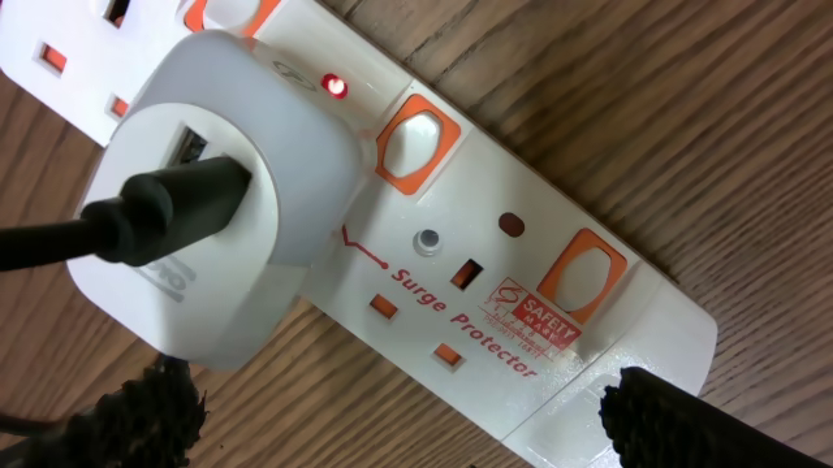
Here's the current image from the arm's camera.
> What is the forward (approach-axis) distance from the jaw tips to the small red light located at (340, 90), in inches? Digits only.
1.3
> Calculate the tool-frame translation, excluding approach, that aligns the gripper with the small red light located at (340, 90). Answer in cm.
left 1.7, then up 6.0
